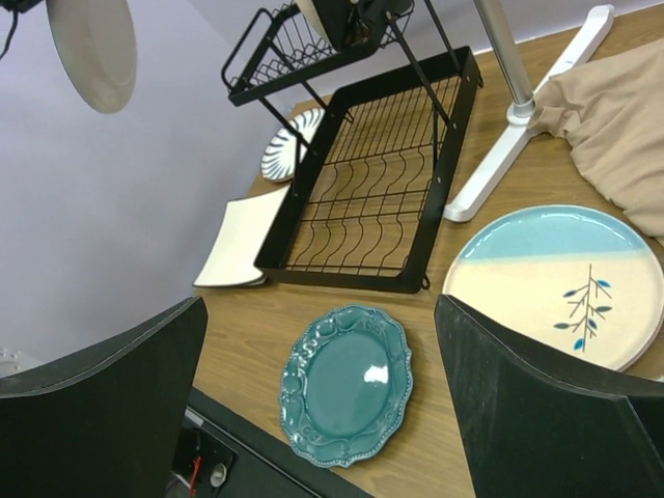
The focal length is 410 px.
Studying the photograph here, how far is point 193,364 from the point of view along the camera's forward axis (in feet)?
0.443

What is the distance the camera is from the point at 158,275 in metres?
0.859

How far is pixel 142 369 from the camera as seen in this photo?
0.328 ft

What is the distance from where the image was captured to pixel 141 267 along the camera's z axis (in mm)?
833

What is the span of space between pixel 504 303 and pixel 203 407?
510mm

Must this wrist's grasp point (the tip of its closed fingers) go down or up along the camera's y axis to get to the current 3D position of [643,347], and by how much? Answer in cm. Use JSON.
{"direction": "down", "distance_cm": 6.2}

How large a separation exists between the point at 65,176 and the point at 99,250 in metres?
0.145

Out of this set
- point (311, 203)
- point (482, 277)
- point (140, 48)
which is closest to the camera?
point (482, 277)

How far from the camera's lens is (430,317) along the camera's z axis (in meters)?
0.508

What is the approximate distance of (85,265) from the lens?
2.488 feet

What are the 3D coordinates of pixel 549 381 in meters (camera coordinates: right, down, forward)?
(0.038, 0.023, 0.071)

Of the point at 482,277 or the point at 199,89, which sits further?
the point at 199,89

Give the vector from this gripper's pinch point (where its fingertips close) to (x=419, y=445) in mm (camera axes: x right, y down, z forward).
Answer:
(98, 191, 290)

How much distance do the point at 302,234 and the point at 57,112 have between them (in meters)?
0.485

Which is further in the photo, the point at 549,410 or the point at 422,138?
the point at 422,138

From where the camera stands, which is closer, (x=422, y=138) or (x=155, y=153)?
(x=422, y=138)

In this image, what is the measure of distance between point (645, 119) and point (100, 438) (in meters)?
0.572

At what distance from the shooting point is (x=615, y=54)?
0.538 m

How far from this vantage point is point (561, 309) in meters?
0.404

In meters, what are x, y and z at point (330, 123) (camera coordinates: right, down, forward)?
(-0.009, -0.249, 0.796)

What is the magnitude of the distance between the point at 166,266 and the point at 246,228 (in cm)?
20.4

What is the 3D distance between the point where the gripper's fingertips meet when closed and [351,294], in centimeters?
45.9

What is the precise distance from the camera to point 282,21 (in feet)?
2.212

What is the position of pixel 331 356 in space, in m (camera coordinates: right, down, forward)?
(-0.005, 0.144, 0.560)

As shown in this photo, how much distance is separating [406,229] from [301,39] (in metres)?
0.522

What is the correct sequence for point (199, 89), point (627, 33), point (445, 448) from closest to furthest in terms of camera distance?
point (445, 448)
point (627, 33)
point (199, 89)

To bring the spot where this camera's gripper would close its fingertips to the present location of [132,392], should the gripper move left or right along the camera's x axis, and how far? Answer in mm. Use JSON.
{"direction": "left", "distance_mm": 42}
